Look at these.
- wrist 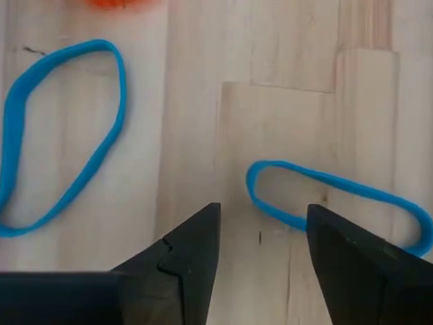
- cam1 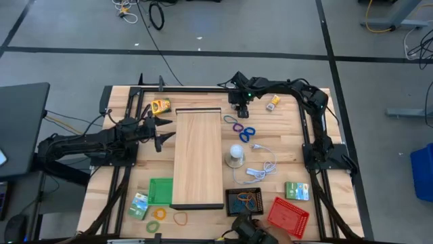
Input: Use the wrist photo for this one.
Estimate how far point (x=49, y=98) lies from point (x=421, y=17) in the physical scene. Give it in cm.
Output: 15.5 centimetres
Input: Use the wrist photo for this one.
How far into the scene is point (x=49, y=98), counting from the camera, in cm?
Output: 11.2 centimetres
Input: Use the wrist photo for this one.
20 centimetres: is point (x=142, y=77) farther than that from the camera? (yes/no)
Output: no
